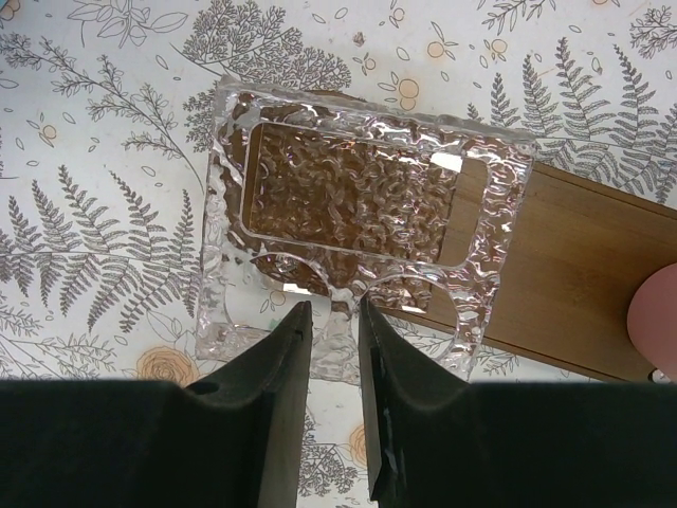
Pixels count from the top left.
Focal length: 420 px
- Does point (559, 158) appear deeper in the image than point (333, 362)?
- Yes
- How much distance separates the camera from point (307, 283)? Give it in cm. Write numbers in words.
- Fifteen centimetres
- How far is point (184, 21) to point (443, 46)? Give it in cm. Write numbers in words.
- Fourteen centimetres
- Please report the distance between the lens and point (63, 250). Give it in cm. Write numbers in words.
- Twenty-five centimetres
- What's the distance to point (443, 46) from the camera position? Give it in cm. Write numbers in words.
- Twenty-two centimetres
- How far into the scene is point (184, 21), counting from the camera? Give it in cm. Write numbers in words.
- Twenty-two centimetres
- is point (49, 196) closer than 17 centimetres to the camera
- No
